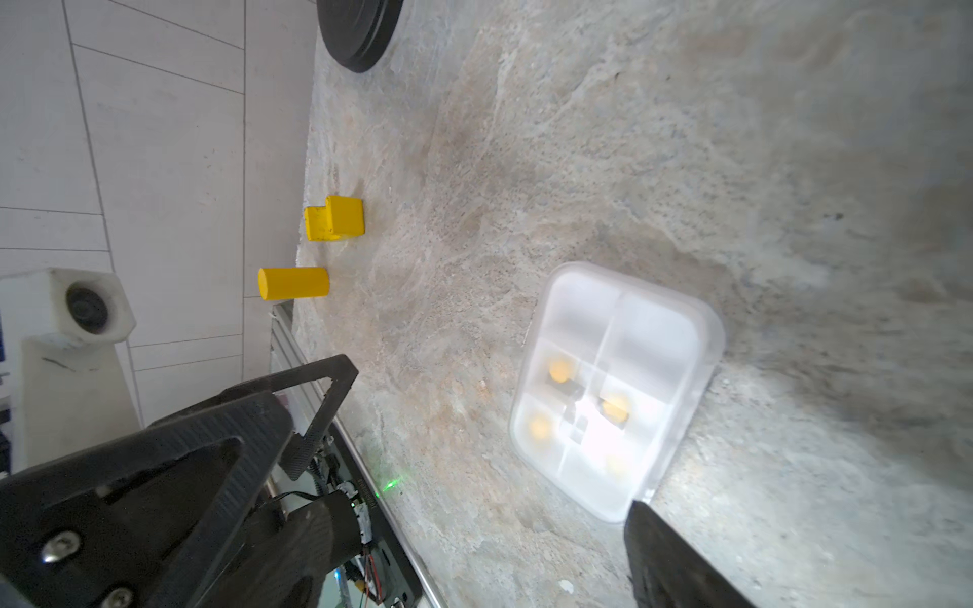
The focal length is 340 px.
Would you say the yellow block at (334, 219) is less than 11 cm from the gripper's fingertips? Reply YES or NO.
NO.
